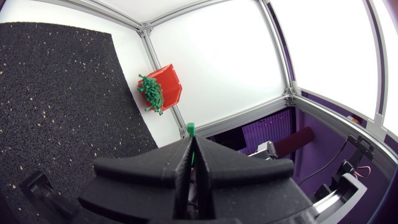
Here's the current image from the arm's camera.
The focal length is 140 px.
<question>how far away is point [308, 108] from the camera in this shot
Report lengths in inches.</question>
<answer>~23.5 inches.</answer>
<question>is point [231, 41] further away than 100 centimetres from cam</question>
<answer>No.</answer>
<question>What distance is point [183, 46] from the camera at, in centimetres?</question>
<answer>~76.9 centimetres.</answer>
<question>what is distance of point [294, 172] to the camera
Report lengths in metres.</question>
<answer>~2.784 metres.</answer>
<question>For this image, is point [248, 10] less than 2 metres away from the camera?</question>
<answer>Yes.</answer>
